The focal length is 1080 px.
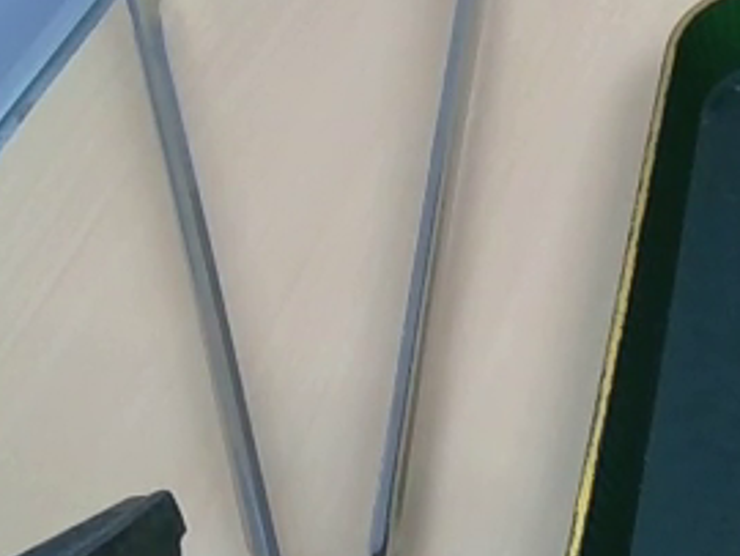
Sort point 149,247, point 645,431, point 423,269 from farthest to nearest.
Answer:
point 149,247, point 423,269, point 645,431

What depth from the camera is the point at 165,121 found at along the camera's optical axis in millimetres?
314

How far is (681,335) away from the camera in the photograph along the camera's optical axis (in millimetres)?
236

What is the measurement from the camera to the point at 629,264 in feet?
0.74

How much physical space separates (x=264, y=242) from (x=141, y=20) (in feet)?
0.33

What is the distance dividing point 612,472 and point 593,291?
54 millimetres

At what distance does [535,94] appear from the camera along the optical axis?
294 millimetres

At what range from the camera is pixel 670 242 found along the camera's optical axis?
0.818 ft

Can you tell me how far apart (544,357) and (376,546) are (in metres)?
0.06

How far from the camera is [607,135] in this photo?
0.28 meters

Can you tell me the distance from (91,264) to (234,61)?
77 mm

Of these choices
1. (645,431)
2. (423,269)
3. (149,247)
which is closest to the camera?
(645,431)

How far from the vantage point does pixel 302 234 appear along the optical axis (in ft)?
0.91

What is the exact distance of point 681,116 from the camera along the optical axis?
0.883 ft

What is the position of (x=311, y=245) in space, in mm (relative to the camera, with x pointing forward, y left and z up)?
(275, 14, 8)

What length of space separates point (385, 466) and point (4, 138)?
174 millimetres

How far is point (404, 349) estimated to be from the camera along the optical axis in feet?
0.82

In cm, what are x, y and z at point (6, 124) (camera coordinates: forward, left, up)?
(34.5, 10.7, 4.5)

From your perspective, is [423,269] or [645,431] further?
[423,269]

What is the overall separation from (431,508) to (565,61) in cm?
13.8

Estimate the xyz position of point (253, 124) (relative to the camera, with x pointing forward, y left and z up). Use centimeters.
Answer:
(30.7, 3.1, 4.1)
